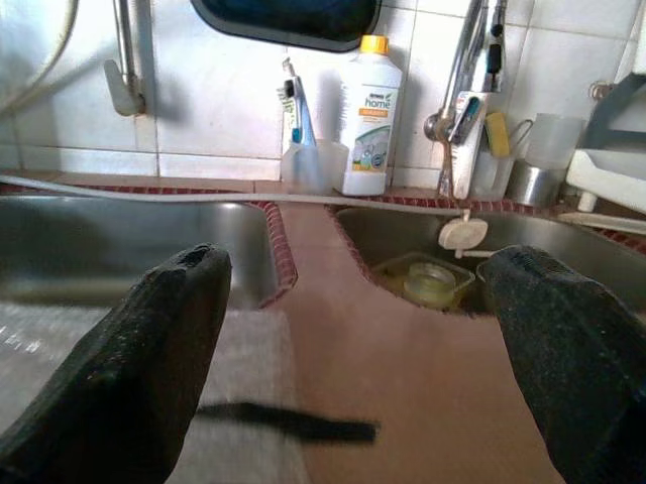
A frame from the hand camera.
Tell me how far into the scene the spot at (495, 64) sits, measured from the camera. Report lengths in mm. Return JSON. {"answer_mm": 486}
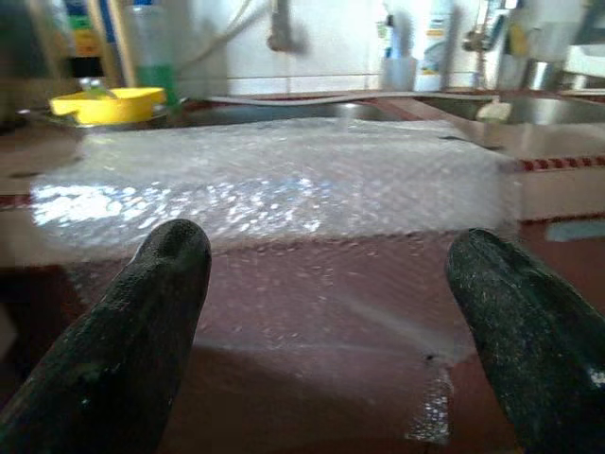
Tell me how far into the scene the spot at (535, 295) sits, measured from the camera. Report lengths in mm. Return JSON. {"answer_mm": 69}
